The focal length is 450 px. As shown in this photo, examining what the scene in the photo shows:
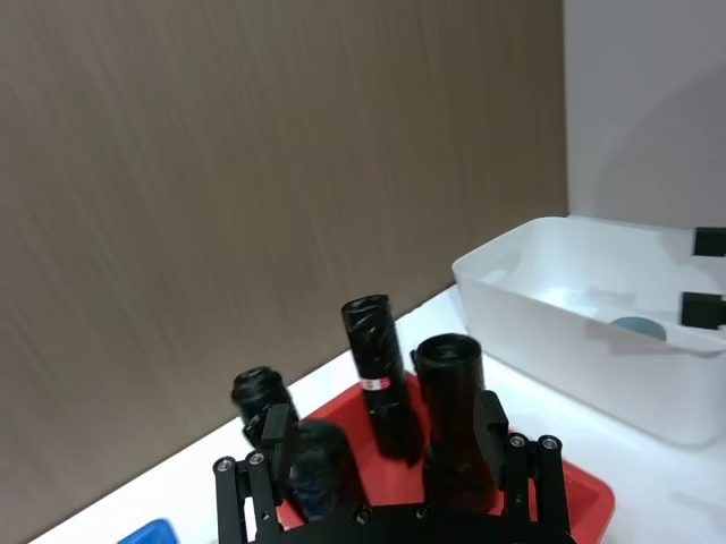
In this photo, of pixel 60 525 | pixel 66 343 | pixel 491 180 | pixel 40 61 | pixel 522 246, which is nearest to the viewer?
pixel 40 61

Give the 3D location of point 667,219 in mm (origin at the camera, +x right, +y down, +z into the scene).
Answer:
(512, -79, 750)

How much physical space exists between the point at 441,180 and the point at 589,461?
16.73 inches

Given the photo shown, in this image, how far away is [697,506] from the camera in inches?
13.71

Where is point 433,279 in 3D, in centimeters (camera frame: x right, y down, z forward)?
(11.1, 2.2, 72.2)

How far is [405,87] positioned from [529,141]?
11.49 inches

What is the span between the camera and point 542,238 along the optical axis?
2.060ft

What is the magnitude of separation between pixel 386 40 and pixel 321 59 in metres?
0.101

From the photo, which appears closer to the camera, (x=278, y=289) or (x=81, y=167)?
(x=81, y=167)

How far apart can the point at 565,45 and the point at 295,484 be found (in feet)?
2.710

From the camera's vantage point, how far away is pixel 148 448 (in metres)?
0.509

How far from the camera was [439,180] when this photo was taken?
2.227 ft

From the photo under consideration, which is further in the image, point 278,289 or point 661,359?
point 278,289

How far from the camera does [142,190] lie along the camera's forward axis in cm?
44.8

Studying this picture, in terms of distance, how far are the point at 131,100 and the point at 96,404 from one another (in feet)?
1.026

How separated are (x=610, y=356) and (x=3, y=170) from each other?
556 mm

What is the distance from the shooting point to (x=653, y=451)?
394 millimetres

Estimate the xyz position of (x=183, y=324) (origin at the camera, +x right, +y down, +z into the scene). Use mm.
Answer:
(-205, 67, 502)

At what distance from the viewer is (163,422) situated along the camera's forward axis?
1.683 ft

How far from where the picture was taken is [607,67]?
73.3 centimetres

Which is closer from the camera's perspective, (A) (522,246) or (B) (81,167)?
(B) (81,167)

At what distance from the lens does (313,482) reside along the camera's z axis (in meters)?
0.262

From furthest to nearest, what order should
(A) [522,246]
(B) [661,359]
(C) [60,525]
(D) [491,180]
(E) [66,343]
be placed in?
(D) [491,180] > (A) [522,246] > (C) [60,525] > (E) [66,343] > (B) [661,359]
